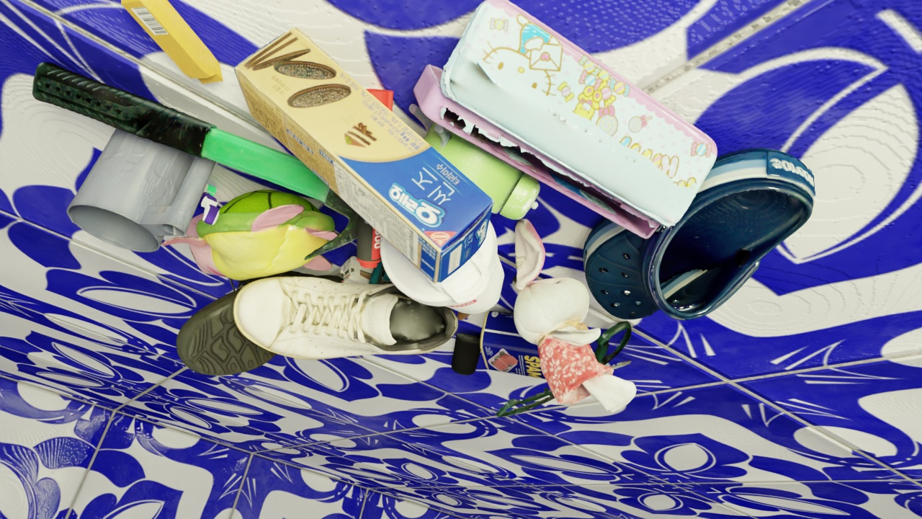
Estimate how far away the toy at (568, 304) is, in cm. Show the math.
Edge pixels: (519, 220), (614, 413)
Real size across the line of sight ≈ 21.4 cm
Size in the image = √((614 - 519)² + (413 - 220)²) = 215 px
Focal length ≈ 660 px
Depth = focal length · real size / size in the image = 660 · 21.4 / 215 = 65.7 cm
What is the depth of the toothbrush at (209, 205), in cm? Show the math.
Edge pixels: (208, 185), (212, 224)
Real size across the line of sight ≈ 3.8 cm
Size in the image = √((212 - 208)² + (224 - 185)²) = 39 px
Depth = focal length · real size / size in the image = 660 · 3.8 / 39 = 64.3 cm
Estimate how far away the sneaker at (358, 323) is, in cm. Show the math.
Edge pixels: (233, 317), (456, 317)
Real size across the line of sight ≈ 23.5 cm
Size in the image = 456 - 233 = 223 px
Depth = focal length · real size / size in the image = 660 · 23.5 / 223 = 69.6 cm
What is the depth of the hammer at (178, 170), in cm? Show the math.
Edge pixels: (34, 98), (360, 221)
Real size across the line of sight ≈ 30.2 cm
Size in the image = √((360 - 34)² + (221 - 98)²) = 348 px
Depth = focal length · real size / size in the image = 660 · 30.2 / 348 = 57.3 cm
